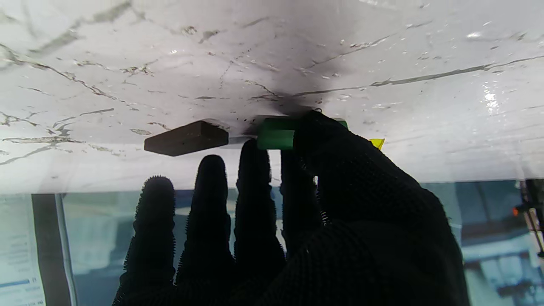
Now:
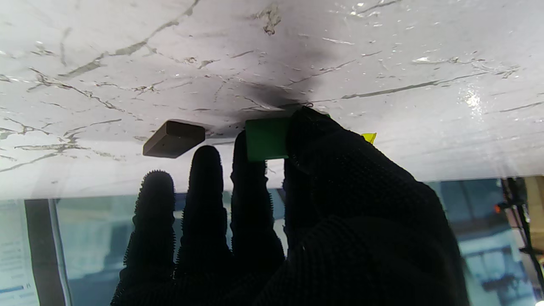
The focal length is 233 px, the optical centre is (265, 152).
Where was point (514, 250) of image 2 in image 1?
[532, 255]
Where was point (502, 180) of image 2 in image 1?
[521, 182]
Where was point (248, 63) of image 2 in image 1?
[262, 36]
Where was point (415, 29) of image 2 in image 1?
out of view
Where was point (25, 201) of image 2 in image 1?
[32, 195]
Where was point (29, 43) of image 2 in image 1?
out of view
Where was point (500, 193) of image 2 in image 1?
[518, 195]
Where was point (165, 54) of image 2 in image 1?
[156, 21]
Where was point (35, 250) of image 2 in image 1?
[41, 244]
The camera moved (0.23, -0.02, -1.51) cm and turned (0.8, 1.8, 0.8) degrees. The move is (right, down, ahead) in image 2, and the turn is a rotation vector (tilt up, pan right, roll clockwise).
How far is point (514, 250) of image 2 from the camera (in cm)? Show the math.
In image 1: (532, 255)
Lens distortion: too large to triangulate
Estimated depth ≈ 74.4 cm
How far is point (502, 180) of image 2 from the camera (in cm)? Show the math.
In image 1: (521, 182)
Lens distortion: too large to triangulate
Estimated depth ≈ 79.4 cm
